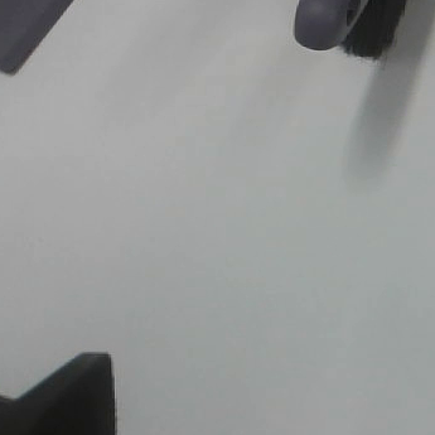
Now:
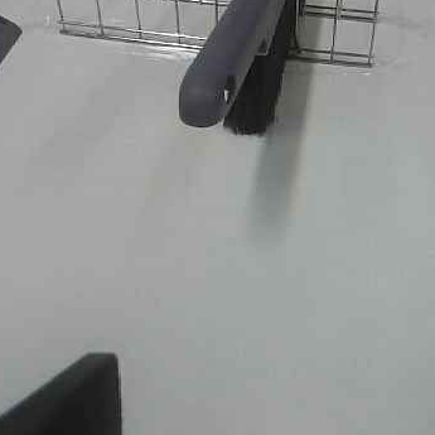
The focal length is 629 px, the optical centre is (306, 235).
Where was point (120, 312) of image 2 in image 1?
[204, 230]
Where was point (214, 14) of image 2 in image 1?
out of view
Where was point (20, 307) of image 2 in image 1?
[108, 208]
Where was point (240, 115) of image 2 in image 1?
[356, 34]
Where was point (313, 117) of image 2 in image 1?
out of view
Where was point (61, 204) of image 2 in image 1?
[159, 107]
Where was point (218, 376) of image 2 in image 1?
[293, 315]
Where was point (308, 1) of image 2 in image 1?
out of view
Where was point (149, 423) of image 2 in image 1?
[218, 349]
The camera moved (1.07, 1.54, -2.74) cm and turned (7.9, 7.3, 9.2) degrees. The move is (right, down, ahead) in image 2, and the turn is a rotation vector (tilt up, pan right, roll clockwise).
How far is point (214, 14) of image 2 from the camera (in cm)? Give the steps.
In image 1: out of view, so can't triangulate
Estimated depth: about 64.1 cm
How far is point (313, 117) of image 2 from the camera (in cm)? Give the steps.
In image 1: out of view, so can't triangulate
Estimated depth: about 54.5 cm
